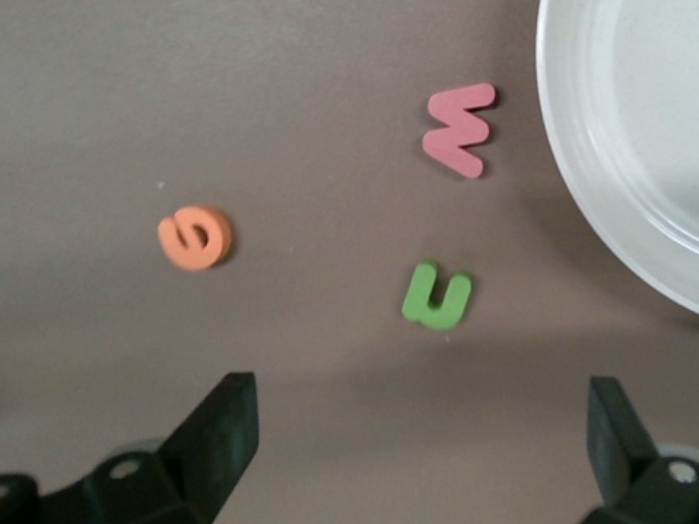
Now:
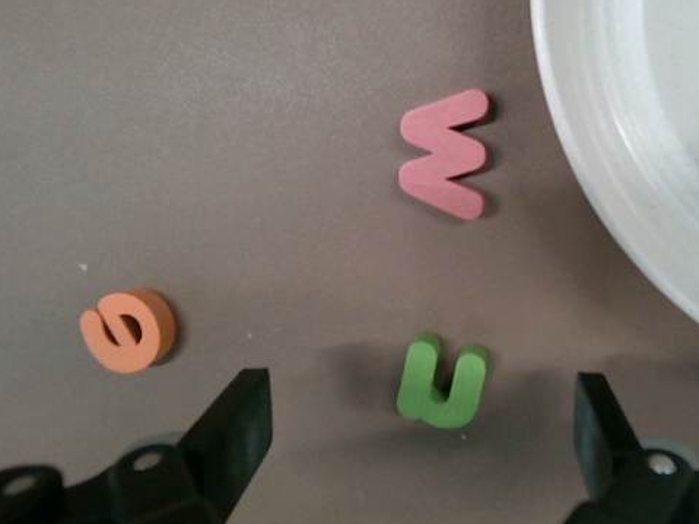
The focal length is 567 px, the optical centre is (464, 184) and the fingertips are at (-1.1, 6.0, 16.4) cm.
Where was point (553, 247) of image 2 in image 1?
[530, 204]
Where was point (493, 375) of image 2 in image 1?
[476, 295]
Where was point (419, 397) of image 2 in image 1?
[419, 305]
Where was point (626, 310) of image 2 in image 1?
[577, 252]
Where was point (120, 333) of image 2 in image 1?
[190, 239]
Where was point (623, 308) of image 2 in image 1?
[575, 251]
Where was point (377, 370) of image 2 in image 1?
[389, 282]
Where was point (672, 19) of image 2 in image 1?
[633, 49]
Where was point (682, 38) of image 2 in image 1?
[638, 64]
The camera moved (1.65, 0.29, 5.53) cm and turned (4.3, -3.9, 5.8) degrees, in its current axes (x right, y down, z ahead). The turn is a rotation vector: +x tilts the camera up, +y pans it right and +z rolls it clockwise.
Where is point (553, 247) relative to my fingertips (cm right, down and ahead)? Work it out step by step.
Same point in image 1: (530, 204)
Lens distortion: small
Without the rotation = (530, 204) rotated by (-4.3, 3.9, -5.8) degrees = (574, 238)
Disparity in x = 574 - 553 = 21 px
Pixels from centre = 574 - 464 = 110 px
Depth = (focal length × move right - pixels from centre × move ahead) / disparity = (567 × 1.65 - 110 × 5.53) / 21 = (935.55 - 608.3) / 21 = 327.25 / 21 = 15.6 cm
Right of the camera = (x - centre x) × depth / focal length = (553 - 464) × 15.6 / 567 = 2.4 cm
Down from the camera = (y - centre y) × depth / focal length = (247 - 184) × 15.6 / 567 = 1.7 cm
Offset = (right, down, depth) - fingertips = (2.4, 1.7, 15.6) - (-1.1, 6.0, 16.4) = (3.5, -4.3, -0.8) cm
Would the fingertips close on that exact spot? no
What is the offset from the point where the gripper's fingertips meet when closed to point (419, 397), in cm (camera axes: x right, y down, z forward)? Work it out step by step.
Same point in image 1: (419, 305)
Lens distortion: small
Without the rotation = (419, 305) rotated by (-4.3, 3.9, -5.8) degrees = (472, 352)
Disparity in x = 472 - 419 = 53 px
Pixels from centre = 472 - 464 = 8 px
Depth = (focal length × move right - pixels from centre × move ahead) / disparity = (567 × 1.65 - 8 × 5.53) / 53 = (935.55 - 44.24) / 53 = 891.31 / 53 = 16.8 cm
Right of the camera = (x - centre x) × depth / focal length = (419 - 464) × 16.8 / 567 = -1.3 cm
Down from the camera = (y - centre y) × depth / focal length = (397 - 184) × 16.8 / 567 = 6.3 cm
Offset = (right, down, depth) - fingertips = (-1.3, 6.3, 16.8) - (-1.1, 6.0, 16.4) = (-0.2, 0.3, 0.4) cm
Would the fingertips close on that exact spot? yes
